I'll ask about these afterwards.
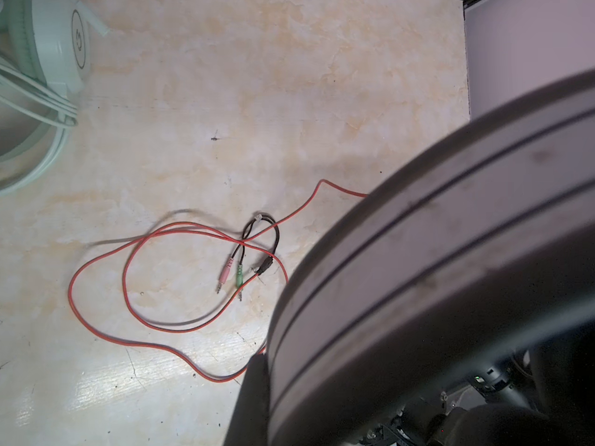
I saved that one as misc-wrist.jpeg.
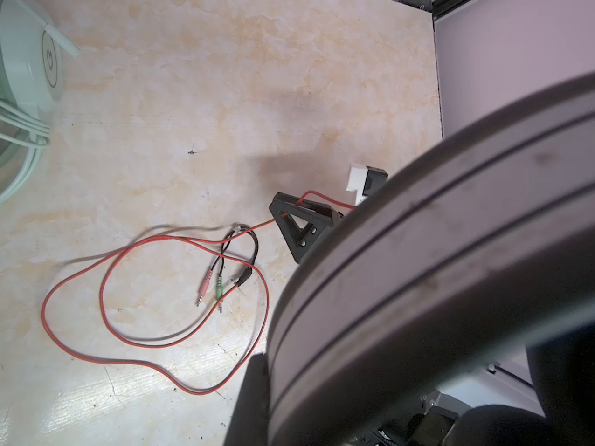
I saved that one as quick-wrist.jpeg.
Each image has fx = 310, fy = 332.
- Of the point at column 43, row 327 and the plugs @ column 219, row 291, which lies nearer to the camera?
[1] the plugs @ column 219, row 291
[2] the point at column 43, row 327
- [2]
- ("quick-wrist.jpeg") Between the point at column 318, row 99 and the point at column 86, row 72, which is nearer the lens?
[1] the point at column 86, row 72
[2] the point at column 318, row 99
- [1]
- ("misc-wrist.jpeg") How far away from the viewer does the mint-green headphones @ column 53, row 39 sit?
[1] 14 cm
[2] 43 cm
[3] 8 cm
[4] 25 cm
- [4]
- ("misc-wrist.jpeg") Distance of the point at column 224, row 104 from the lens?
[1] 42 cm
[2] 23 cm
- [1]
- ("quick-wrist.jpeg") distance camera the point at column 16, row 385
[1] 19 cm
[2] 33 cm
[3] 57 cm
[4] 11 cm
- [2]
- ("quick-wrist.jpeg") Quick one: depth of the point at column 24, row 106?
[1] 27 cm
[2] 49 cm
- [1]
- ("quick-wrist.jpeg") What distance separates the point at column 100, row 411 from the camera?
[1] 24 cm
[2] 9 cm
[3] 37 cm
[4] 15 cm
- [3]
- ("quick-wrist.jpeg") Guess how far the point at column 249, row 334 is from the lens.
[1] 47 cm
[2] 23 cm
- [1]
